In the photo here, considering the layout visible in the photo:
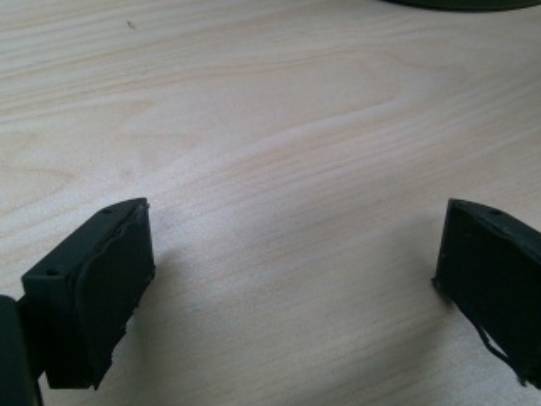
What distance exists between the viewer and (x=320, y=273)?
4.17 inches

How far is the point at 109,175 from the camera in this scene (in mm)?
120

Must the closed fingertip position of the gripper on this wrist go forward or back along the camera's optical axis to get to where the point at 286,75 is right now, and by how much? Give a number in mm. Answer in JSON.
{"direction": "forward", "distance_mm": 29}

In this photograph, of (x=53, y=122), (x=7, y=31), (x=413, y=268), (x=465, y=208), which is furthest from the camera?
(x=7, y=31)

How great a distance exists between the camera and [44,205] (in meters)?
0.114

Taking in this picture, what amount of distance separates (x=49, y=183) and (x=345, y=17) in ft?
0.442

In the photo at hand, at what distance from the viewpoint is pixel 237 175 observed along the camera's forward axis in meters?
0.121

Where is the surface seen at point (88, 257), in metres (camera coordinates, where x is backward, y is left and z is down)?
(-0.064, 0.032, 0.010)

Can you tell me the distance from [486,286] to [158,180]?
3.78 inches

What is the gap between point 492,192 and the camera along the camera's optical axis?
119 millimetres

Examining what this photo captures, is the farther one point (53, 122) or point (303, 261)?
point (53, 122)

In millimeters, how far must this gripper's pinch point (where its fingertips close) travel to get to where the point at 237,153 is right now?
33

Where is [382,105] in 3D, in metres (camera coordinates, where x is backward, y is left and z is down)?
(-0.136, -0.042, -0.036)

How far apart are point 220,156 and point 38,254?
0.063 meters

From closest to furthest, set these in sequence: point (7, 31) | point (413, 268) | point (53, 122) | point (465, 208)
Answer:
point (465, 208) < point (413, 268) < point (53, 122) < point (7, 31)

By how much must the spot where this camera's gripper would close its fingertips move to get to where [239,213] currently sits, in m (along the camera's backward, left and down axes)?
(-0.001, 0.018, -0.004)

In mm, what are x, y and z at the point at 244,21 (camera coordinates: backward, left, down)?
(-158, 11, -78)

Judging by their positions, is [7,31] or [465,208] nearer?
[465,208]

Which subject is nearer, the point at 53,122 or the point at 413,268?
the point at 413,268

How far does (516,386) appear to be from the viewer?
0.093m

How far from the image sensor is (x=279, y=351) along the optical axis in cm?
9.6

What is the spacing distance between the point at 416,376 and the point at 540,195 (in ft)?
0.240

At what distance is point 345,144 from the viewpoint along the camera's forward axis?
127 millimetres

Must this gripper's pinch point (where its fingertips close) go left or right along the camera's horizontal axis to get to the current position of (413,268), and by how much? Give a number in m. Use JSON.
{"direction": "right", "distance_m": 0.034}

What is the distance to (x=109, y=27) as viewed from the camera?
6.08 inches

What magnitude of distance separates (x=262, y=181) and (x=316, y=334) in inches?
1.95
